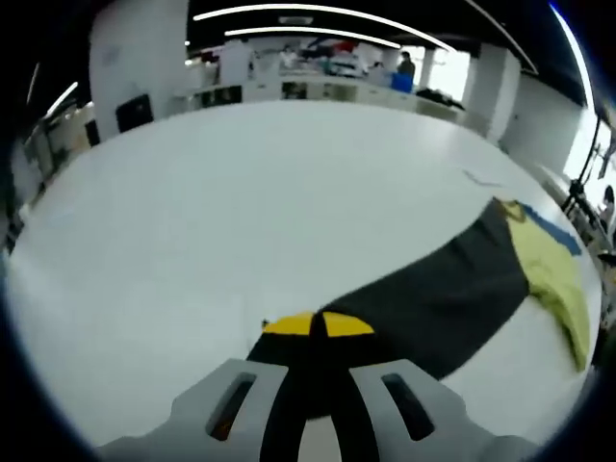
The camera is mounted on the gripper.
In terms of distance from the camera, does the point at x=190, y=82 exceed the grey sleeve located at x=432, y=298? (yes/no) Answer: yes
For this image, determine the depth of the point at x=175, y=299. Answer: 5.4 in
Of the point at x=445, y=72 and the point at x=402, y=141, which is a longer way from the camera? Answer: the point at x=445, y=72
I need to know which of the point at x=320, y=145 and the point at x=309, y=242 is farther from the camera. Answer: the point at x=320, y=145
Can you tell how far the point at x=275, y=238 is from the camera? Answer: 7.7 in
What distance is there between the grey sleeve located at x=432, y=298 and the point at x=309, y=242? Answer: 5.0 in
